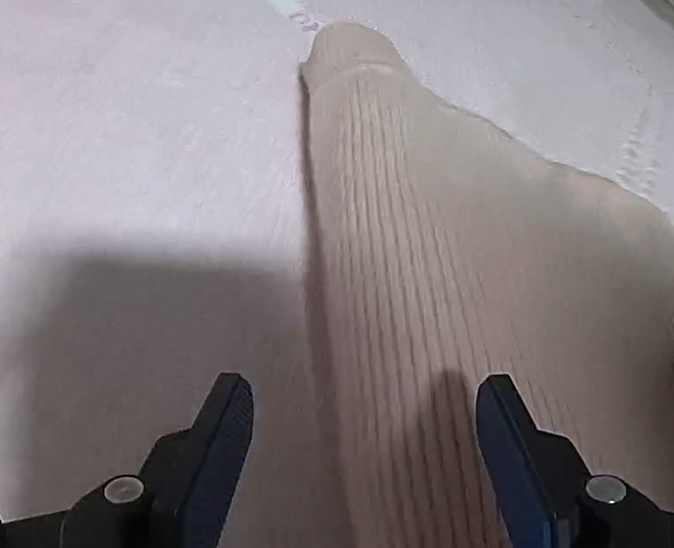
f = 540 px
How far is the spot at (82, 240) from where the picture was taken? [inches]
I'd say 7.4 inches.

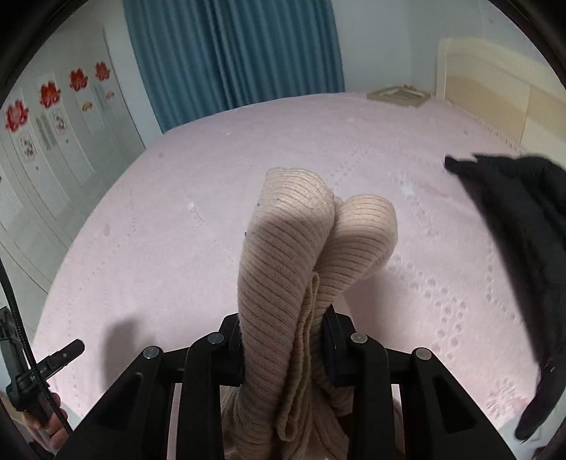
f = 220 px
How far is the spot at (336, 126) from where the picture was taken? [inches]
I'd say 30.5 inches.

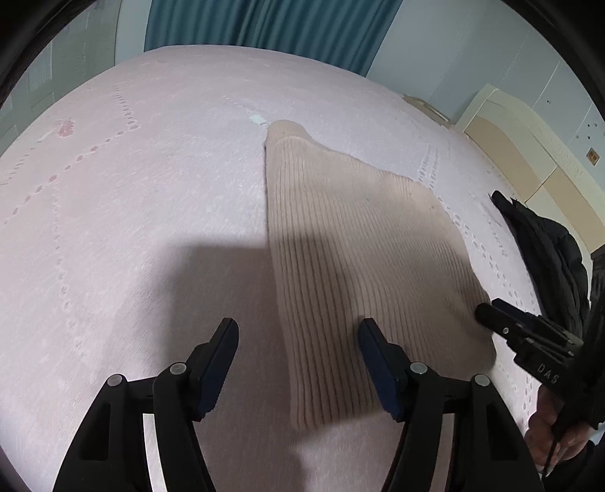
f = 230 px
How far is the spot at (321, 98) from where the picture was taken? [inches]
I'd say 18.8 inches.

